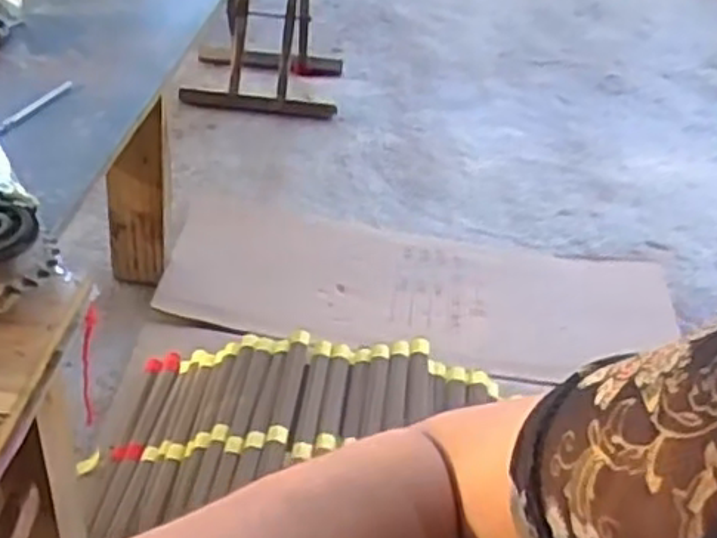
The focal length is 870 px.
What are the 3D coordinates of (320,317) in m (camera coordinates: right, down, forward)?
(-0.056, 0.068, 1.223)

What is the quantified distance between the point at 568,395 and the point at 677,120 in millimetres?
1663

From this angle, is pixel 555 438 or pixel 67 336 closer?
pixel 555 438

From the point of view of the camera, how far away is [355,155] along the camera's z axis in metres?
1.567

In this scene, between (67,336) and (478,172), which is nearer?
(67,336)

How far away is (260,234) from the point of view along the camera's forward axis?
4.456 feet

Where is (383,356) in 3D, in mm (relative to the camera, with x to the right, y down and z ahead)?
(26, 98, 976)

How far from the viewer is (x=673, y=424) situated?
24.6 cm

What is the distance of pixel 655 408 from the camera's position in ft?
0.837

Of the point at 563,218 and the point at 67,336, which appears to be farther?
the point at 563,218

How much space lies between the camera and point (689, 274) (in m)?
1.418

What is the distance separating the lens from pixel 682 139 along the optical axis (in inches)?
69.88

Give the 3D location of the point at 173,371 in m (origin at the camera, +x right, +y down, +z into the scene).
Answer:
(-0.230, 0.128, 1.058)

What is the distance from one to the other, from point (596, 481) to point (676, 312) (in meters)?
1.122

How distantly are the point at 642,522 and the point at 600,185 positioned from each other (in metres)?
1.412

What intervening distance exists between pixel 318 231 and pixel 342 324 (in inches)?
8.21

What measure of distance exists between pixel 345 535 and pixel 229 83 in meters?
1.465

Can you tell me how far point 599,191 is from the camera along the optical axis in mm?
1587

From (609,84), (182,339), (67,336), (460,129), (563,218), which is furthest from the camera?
(609,84)

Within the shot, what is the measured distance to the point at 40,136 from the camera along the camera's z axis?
0.691 metres

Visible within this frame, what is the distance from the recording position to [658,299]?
134.1 cm

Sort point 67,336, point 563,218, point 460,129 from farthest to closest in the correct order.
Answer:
point 460,129, point 563,218, point 67,336

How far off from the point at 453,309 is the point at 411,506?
3.198 feet
